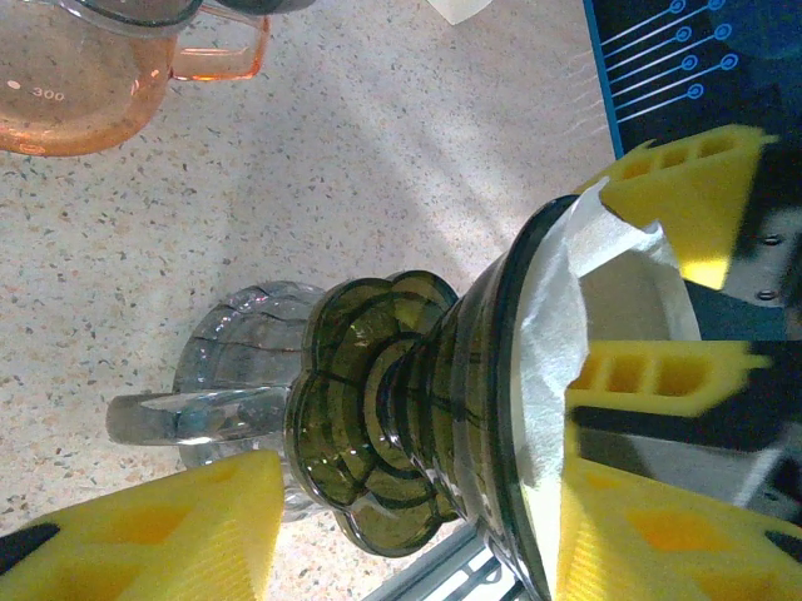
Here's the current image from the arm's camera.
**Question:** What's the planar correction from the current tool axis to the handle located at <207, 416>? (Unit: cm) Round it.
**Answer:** 6 centimeters left, 3 centimeters down

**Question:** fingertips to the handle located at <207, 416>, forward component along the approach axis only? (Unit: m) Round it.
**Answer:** roughly 0.05 meters

